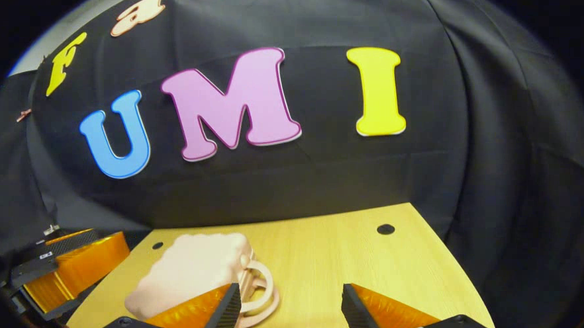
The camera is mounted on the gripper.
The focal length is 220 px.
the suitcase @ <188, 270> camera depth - 0.32 m
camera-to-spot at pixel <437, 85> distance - 0.54 m
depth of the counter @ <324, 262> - 0.49 m
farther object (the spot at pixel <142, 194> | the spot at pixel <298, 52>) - the spot at pixel <142, 194>
